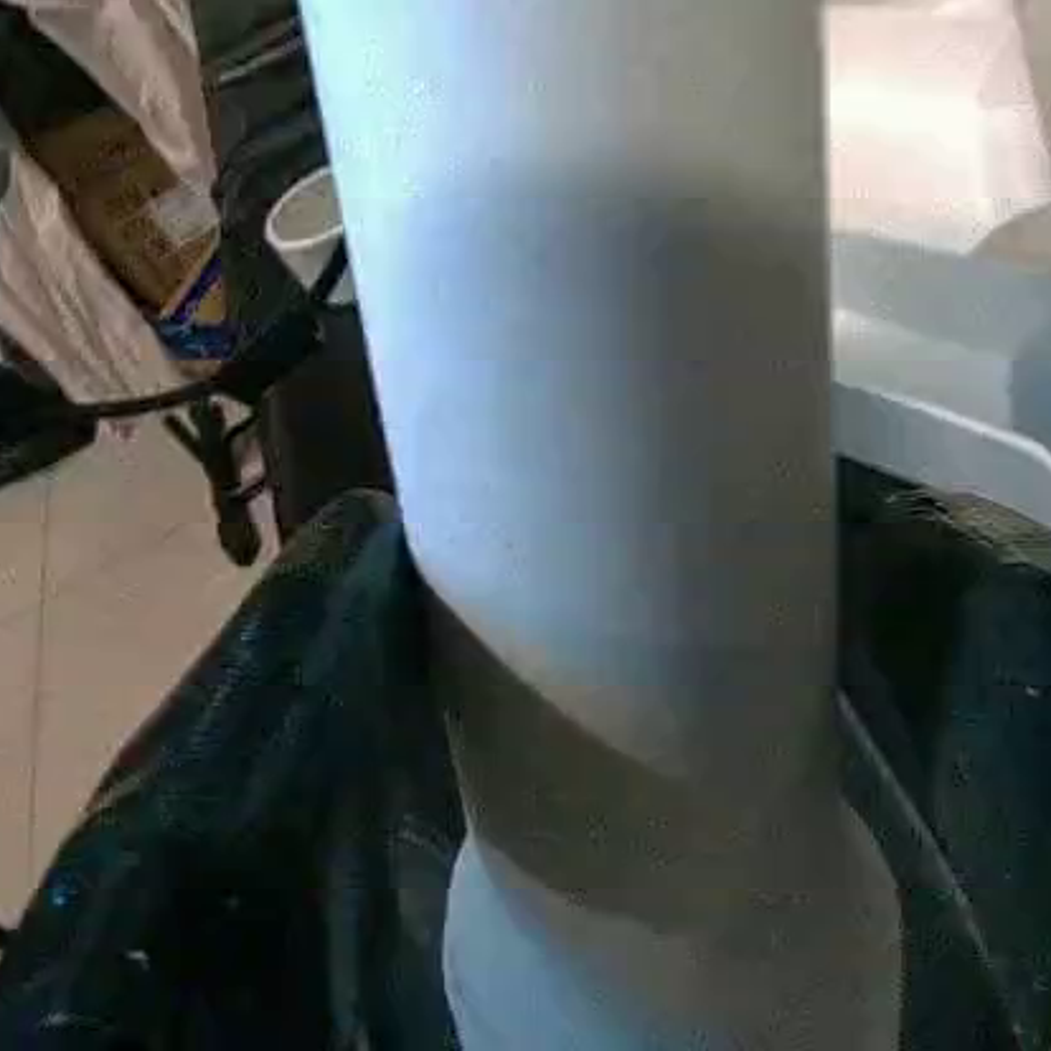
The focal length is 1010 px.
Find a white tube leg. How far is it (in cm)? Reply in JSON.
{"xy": [562, 24], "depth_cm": 6.7}
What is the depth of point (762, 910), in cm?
9.7
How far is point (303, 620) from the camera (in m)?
0.08
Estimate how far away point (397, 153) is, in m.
0.07
